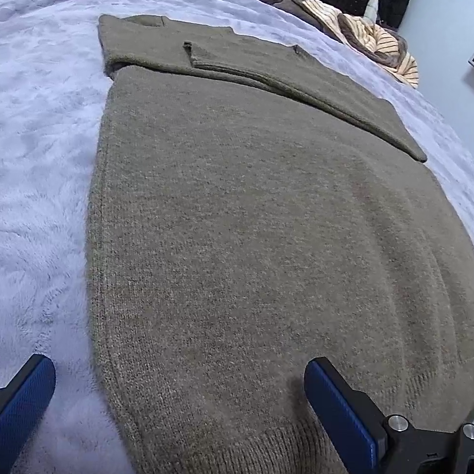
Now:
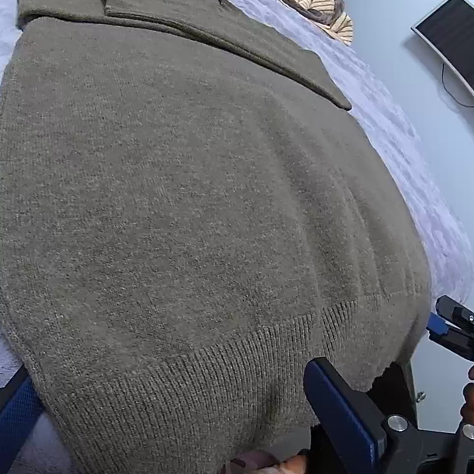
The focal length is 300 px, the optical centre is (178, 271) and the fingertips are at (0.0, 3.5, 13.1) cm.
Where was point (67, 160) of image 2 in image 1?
[176, 227]
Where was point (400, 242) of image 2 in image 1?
out of view
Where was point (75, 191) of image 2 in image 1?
[187, 261]
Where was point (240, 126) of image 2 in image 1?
[334, 191]
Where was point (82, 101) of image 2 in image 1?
[185, 162]
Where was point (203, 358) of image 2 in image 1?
[299, 430]
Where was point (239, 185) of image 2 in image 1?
[337, 256]
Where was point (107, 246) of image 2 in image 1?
[218, 320]
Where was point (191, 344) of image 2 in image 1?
[290, 417]
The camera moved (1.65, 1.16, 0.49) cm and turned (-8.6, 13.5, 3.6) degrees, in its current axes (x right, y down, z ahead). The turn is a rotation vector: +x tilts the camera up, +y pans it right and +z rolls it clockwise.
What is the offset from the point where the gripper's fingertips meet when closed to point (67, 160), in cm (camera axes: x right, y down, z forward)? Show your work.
In image 1: (176, 227)
Lens distortion: too large to triangulate
Depth ≈ 12.4 cm
Right of the camera ≈ -5.1 cm
Down from the camera ≈ -5.1 cm
Offset = (right, down, depth) − fingertips = (-5.1, -5.1, 12.4) − (0.0, 3.5, 13.1) = (-5.1, -8.6, -0.7) cm
Would closing now pinch that exact spot? no
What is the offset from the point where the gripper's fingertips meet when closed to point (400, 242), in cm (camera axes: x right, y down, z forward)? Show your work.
In image 1: out of view, so can't triangulate
Depth ≈ 21.1 cm
Right of the camera ≈ 19.6 cm
Down from the camera ≈ -2.6 cm
Offset = (right, down, depth) − fingertips = (19.6, -2.6, 21.1) − (0.0, 3.5, 13.1) = (19.6, -6.1, 8.0) cm
Would closing now pinch that exact spot? no
